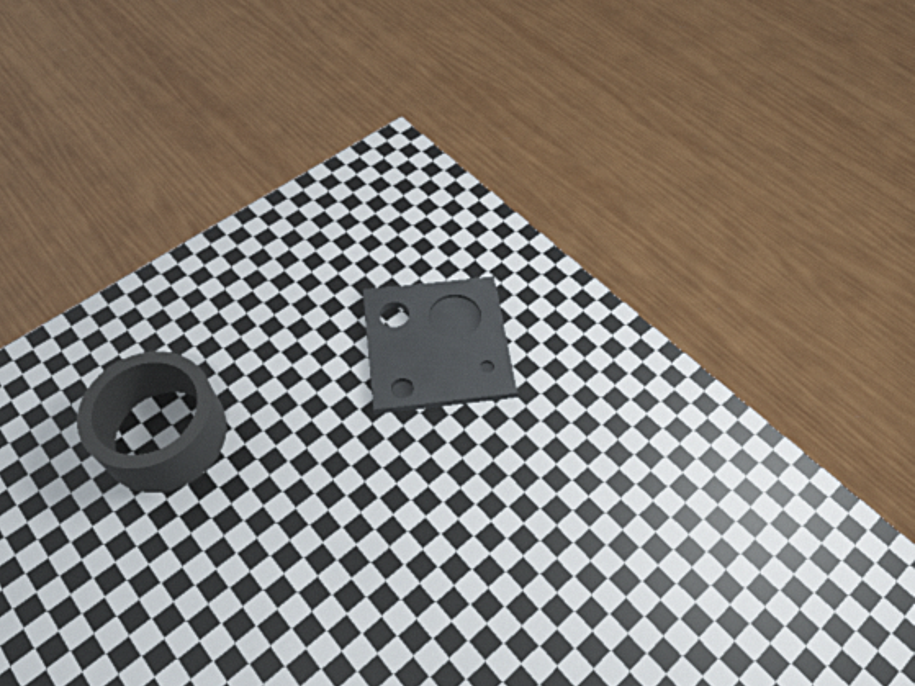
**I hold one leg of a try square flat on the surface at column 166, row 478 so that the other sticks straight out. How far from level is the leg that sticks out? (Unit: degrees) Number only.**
0

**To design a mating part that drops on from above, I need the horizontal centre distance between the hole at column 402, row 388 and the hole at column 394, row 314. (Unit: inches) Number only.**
2.9

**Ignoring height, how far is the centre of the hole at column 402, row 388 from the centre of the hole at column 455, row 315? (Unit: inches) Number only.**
3.2

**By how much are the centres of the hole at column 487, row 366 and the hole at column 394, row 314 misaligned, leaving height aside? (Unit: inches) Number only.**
3.7

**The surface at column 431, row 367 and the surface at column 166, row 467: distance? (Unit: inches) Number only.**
8.5

